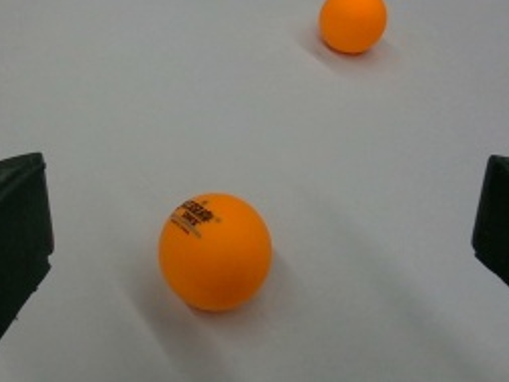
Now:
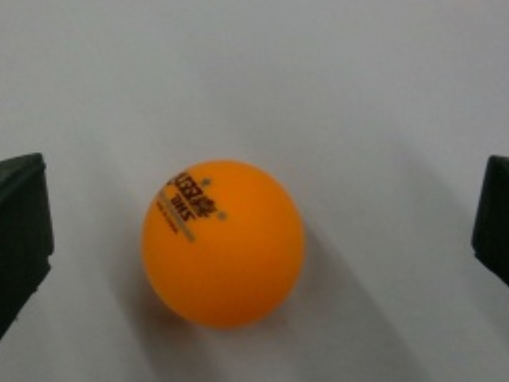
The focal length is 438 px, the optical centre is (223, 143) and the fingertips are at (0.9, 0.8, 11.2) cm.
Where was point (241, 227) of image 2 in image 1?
[231, 227]
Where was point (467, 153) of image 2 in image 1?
[383, 195]
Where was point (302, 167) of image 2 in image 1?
[265, 208]
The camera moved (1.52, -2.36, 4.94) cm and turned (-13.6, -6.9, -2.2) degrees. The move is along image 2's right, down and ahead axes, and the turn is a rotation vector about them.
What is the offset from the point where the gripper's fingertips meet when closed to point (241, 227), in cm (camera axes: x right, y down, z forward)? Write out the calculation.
Same point in image 1: (231, 227)
Lens distortion: small
Without the rotation = (231, 227) rotated by (13.6, 6.9, 2.2) degrees = (283, 123)
Shift in y = 123 - 227 = -104 px
Pixels from centre = 123 - 143 = -20 px
Depth = (focal length * move down - pixels from centre * move ahead) / shift = (438 * (-2.36) - (-20) * 4.94) / (-104) = (-1033.68 - (-98.8)) / (-104) = -934.88 / (-104) = 9.0 cm
Right of the camera = (x - centre x) * depth / focal length = (241 - 223) * 9.0 / 438 = 0.4 cm
Down from the camera = (y - centre y) * depth / focal length = (227 - 143) * 9.0 / 438 = 1.7 cm
Offset = (right, down, depth) - fingertips = (0.4, 1.7, 9.0) - (0.9, 0.8, 11.2) = (-0.5, 0.9, -2.2) cm
Would the fingertips close on that exact spot? yes
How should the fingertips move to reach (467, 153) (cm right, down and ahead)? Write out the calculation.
Same point in image 1: (383, 195)
Lens distortion: small
Without the rotation = (383, 195) rotated by (13.6, 6.9, 2.2) degrees = (445, 98)
Shift in y = 98 - 153 = -55 px
Pixels from centre = 98 - 143 = -45 px
Depth = (focal length * move down - pixels from centre * move ahead) / shift = (438 * (-2.36) - (-45) * 4.94) / (-55) = (-1033.68 - (-222.3)) / (-55) = -811.38 / (-55) = 14.8 cm
Right of the camera = (x - centre x) * depth / focal length = (467 - 223) * 14.8 / 438 = 8.2 cm
Down from the camera = (y - centre y) * depth / focal length = (153 - 143) * 14.8 / 438 = 0.3 cm
Offset = (right, down, depth) - fingertips = (8.2, 0.3, 14.8) - (0.9, 0.8, 11.2) = (7.3, -0.5, 3.6) cm
Would the fingertips close on that exact spot? no
